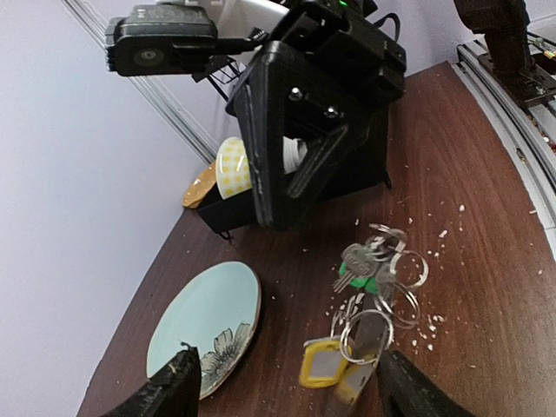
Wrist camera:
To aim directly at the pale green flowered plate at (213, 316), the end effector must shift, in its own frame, down.
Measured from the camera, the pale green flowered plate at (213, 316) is 34.0 centimetres away.
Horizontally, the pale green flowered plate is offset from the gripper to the left.
